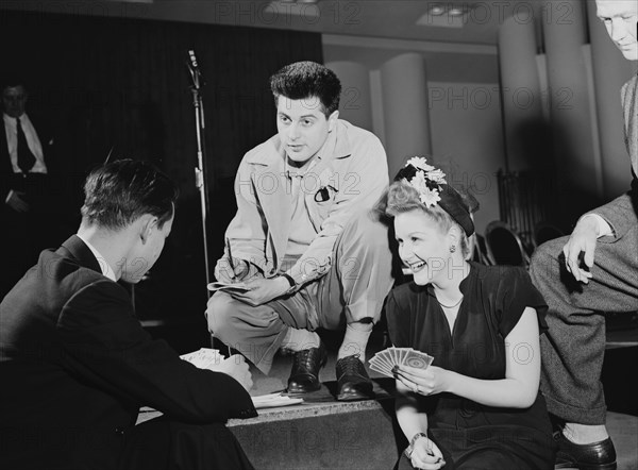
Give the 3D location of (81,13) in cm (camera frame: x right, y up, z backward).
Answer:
(-223, 208, -618)

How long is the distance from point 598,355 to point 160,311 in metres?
3.56

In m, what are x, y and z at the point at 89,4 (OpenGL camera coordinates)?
(-2.16, 2.17, -6.19)

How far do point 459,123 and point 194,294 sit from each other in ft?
16.6

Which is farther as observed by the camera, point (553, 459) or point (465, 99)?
point (465, 99)

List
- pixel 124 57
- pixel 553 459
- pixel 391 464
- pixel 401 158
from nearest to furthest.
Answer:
1. pixel 553 459
2. pixel 391 464
3. pixel 124 57
4. pixel 401 158

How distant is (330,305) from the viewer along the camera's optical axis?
2.46m

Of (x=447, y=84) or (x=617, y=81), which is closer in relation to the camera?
(x=617, y=81)

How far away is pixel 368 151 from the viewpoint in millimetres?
2541

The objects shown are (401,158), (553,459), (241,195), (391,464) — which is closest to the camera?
(553,459)

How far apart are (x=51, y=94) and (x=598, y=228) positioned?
5.52 metres

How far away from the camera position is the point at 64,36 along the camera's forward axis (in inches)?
244

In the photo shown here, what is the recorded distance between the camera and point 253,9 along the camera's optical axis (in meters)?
6.02

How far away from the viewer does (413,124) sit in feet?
25.6

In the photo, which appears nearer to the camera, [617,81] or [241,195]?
[241,195]

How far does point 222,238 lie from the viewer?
2615mm

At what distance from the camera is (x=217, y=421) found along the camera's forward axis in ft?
5.20

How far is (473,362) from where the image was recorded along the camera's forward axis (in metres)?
1.87

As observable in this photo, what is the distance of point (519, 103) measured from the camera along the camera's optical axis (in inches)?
323

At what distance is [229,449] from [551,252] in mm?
1185

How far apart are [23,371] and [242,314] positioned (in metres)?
1.01

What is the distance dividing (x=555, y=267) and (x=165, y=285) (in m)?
3.58

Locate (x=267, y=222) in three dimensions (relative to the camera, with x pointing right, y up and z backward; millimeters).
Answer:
(-197, 47, -2510)
